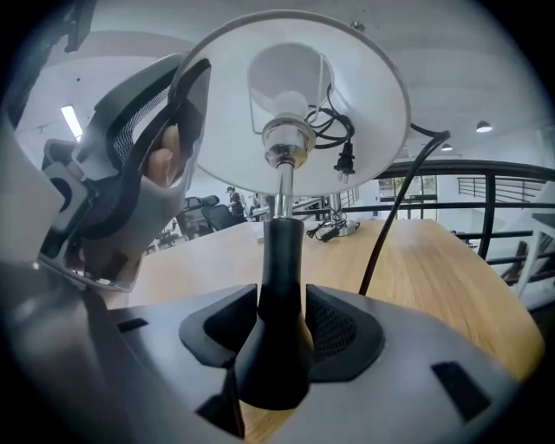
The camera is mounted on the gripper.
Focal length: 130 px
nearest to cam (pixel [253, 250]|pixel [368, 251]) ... pixel [368, 251]
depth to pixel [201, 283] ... 11 inches
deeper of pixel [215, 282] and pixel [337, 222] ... pixel [337, 222]
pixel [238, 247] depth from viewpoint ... 20 inches
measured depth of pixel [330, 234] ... 16 inches
